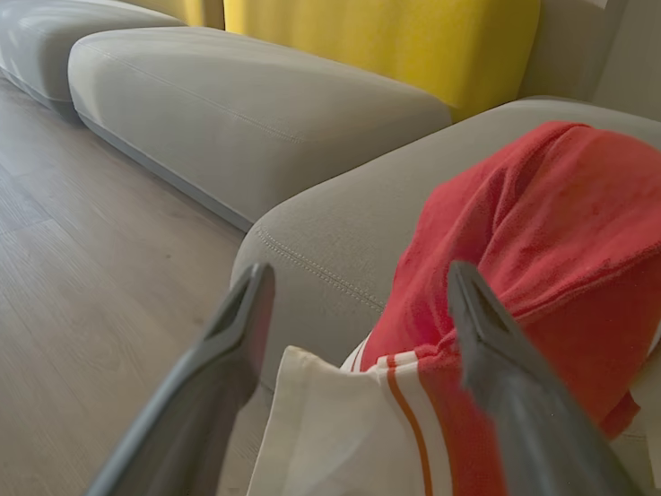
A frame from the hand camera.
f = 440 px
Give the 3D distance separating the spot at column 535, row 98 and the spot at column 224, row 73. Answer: 32.7 inches
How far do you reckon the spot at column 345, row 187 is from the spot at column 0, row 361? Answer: 26.7 inches
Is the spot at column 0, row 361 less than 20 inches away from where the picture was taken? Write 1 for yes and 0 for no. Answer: 0
